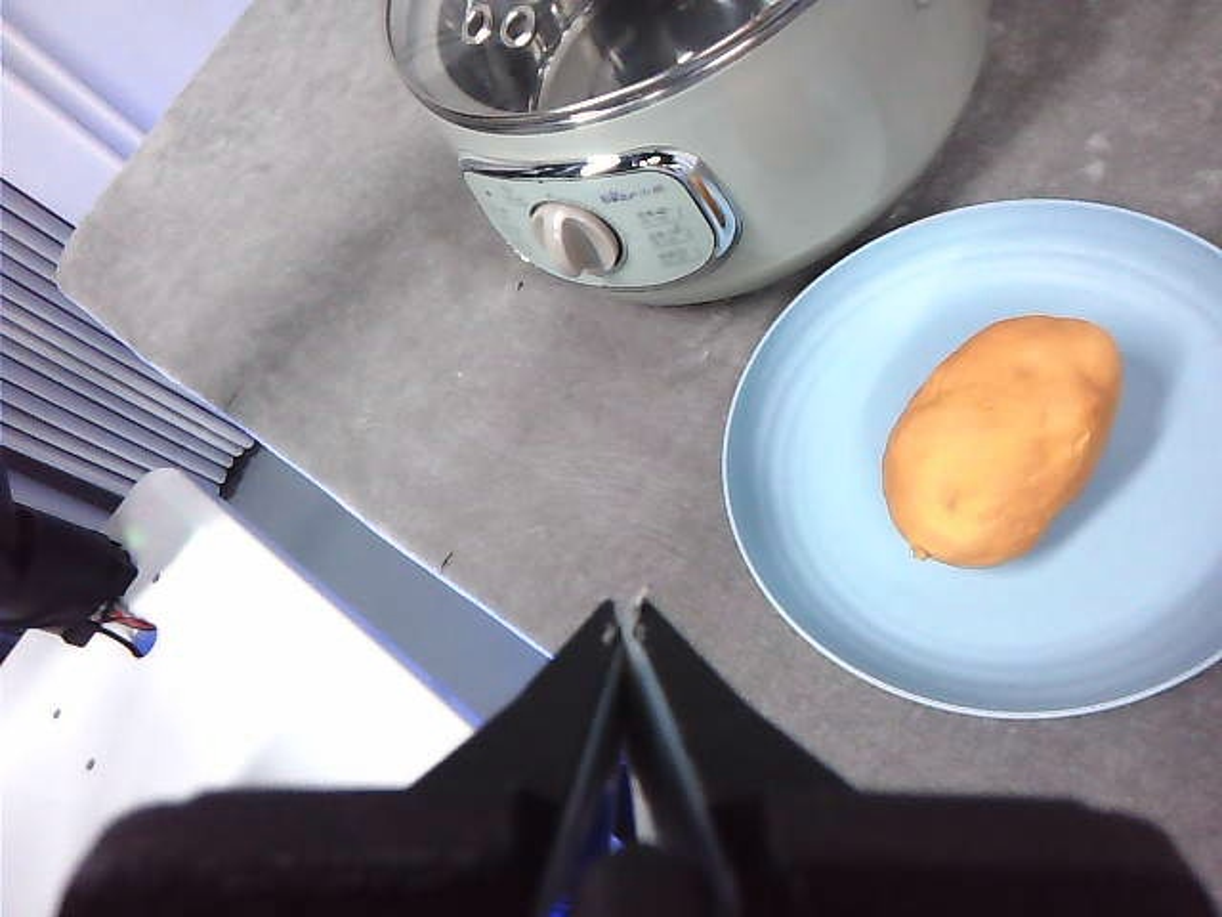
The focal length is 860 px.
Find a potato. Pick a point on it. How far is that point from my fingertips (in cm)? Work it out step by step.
Where the fingertips would meet: pixel (625, 622), depth ≈ 13.4 cm
Potato: pixel (999, 440), depth ≈ 27.3 cm
Ahead = object depth - fingertip depth = 27.3 - 13.4 = 13.9 cm
Right of the fingertips ≈ 11.8 cm
Down from the fingertips ≈ -3.1 cm
Distance = √(ahead² + right² + down²) = √(13.9² + 11.8² + (-3.1)²) = 18.5 cm
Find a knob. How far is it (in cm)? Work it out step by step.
Location: (575, 237)
Edge pixels: (555, 202), (600, 275)
Size in pixels = √((600 - 555)² + (275 - 202)²) = 86 px
Physical size ≈ 3.7 cm
Distance = focal length × physical size / size in pixels = 860 × 3.7 / 86 = 37.0 cm
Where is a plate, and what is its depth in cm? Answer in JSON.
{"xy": [1100, 619], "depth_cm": 28.8}
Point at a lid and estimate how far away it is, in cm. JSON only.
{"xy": [493, 65], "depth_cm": 38.3}
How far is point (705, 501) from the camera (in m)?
0.38
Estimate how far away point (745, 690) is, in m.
0.34
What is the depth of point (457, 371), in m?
0.47
